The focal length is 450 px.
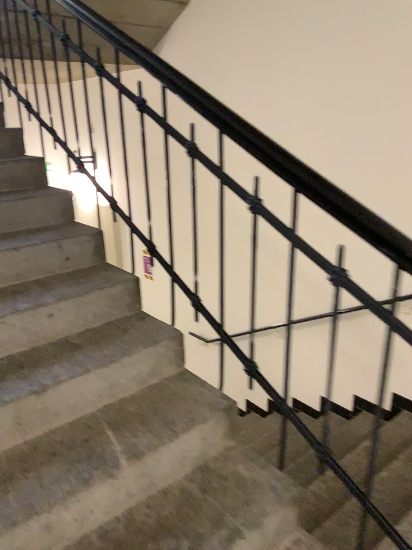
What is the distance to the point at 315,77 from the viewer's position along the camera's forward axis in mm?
3195

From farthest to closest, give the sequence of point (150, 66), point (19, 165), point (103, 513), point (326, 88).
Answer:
point (326, 88)
point (19, 165)
point (150, 66)
point (103, 513)

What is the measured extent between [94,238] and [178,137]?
86cm

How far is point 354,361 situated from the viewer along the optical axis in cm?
345

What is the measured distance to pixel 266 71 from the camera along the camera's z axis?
3.53 metres

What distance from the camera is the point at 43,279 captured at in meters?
1.93

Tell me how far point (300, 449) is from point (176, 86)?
2.48 meters

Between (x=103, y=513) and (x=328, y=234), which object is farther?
(x=328, y=234)

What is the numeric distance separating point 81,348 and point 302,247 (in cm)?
88

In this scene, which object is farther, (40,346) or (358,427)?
(358,427)

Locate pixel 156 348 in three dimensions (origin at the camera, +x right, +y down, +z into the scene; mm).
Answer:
(-180, 294, 1683)

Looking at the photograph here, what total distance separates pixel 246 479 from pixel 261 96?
301cm

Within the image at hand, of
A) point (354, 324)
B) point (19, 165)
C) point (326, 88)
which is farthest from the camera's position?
point (354, 324)

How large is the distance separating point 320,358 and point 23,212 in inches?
104

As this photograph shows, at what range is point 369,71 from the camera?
9.45ft

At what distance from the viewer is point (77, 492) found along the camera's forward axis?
124 cm

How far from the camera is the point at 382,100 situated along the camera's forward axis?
2.85m

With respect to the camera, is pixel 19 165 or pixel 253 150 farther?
pixel 19 165

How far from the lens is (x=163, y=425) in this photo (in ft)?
4.74

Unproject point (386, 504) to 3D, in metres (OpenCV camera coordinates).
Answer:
(0.91, 1.18, 2.27)

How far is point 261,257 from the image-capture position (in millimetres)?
3770

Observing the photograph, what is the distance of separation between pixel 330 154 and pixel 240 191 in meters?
2.08

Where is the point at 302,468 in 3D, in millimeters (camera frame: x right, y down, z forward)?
(596, 1218, 2768)
